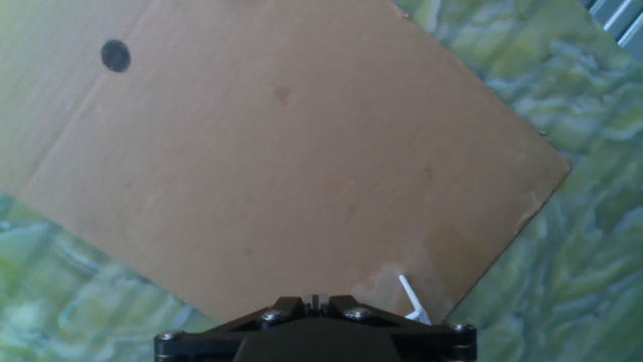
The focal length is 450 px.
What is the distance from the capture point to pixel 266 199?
364mm

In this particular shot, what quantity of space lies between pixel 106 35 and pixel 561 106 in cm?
36.0

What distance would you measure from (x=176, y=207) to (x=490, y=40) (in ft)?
0.925

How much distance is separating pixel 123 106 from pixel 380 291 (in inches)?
10.07

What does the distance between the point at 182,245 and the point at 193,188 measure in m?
0.049

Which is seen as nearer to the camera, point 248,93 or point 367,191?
point 248,93

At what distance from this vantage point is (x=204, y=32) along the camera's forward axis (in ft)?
1.083

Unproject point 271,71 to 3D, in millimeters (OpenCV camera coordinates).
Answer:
(-40, -79, 342)

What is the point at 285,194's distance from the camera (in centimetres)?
36.5

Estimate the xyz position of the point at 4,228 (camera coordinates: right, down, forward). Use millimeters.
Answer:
(-246, 40, 349)

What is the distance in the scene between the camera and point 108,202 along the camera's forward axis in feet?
1.151

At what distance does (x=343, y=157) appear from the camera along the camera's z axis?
36.4 centimetres

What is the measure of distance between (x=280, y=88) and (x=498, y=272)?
0.254 m

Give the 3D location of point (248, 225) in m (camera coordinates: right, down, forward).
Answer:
(-0.062, 0.040, 0.368)

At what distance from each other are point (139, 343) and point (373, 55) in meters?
0.308

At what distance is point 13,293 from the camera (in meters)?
0.363

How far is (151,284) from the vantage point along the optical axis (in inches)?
14.86

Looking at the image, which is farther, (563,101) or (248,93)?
(563,101)

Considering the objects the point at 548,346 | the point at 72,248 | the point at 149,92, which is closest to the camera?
the point at 149,92

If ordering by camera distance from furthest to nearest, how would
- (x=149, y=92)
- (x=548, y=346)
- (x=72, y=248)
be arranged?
(x=548, y=346) → (x=72, y=248) → (x=149, y=92)

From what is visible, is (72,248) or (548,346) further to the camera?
(548,346)

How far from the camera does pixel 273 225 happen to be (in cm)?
37.0

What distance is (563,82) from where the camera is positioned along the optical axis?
1.243 feet
